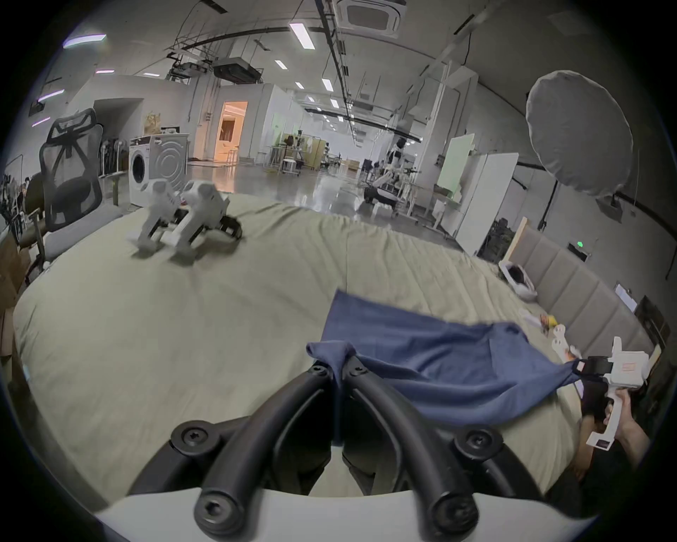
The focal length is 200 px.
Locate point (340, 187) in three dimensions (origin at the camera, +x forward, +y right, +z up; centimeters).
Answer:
(499.0, 6.3, 222.2)

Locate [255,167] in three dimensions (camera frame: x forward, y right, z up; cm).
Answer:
(539.6, -261.4, 330.0)

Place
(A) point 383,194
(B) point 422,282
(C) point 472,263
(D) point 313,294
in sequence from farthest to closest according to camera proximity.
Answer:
(A) point 383,194, (C) point 472,263, (B) point 422,282, (D) point 313,294

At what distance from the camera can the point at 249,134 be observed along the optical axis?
5.300 m

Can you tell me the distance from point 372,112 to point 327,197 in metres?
5.134

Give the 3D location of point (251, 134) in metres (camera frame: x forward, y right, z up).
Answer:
(5.311, -2.921, 4.618)

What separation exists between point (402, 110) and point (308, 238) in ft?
26.238

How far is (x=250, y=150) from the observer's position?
5.572 m

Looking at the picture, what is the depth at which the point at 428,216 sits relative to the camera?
4801 mm

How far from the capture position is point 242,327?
0.285 metres

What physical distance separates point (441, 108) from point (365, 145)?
2981 mm

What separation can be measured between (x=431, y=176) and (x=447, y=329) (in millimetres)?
5965

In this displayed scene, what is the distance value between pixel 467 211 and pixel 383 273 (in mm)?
3449

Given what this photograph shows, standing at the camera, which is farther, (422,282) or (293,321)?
(422,282)

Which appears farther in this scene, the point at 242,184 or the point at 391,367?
the point at 242,184

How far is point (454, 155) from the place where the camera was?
130.90 inches

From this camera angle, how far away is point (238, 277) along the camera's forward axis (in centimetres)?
38.3

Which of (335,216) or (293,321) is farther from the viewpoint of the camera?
(335,216)

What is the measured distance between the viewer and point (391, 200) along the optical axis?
148.26 inches

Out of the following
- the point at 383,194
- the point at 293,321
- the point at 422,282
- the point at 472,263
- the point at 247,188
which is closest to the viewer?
the point at 293,321

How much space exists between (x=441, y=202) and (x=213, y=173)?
5.511 m

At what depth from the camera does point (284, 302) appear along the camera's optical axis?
360mm

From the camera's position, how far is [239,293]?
348 millimetres
